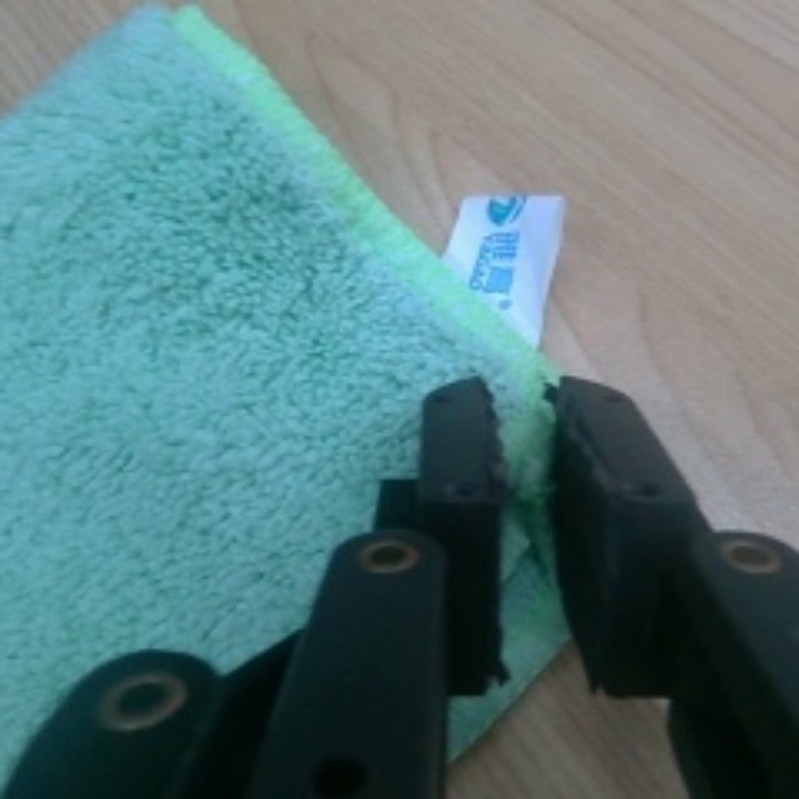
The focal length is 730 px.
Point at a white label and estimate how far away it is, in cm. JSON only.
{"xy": [507, 251], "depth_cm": 10.5}
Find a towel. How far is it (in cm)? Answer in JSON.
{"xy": [88, 417], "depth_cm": 9.3}
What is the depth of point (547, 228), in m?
0.11
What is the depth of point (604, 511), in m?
0.07
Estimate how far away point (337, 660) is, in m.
0.06
